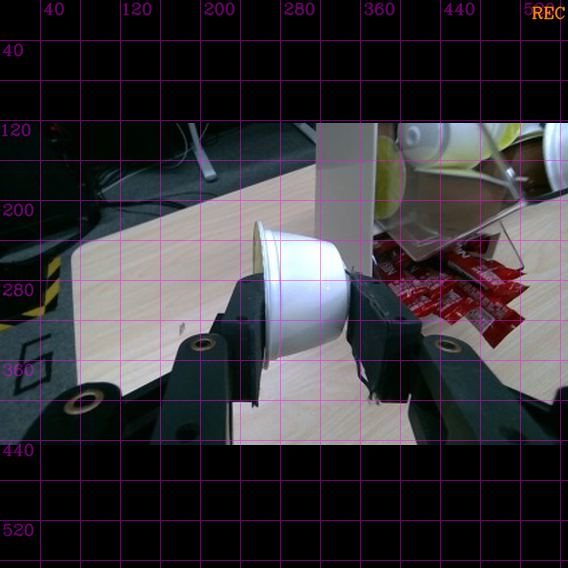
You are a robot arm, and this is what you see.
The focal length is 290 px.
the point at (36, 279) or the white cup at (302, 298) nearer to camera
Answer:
The white cup at (302, 298).
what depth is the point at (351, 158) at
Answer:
Around 20.6 cm.
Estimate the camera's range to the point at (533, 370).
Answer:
Around 26.6 cm.
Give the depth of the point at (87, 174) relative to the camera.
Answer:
Around 166.5 cm.
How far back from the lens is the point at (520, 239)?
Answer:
Around 37.2 cm.
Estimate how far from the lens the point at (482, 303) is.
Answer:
Around 19.9 cm.
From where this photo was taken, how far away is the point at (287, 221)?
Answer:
Around 42.9 cm.
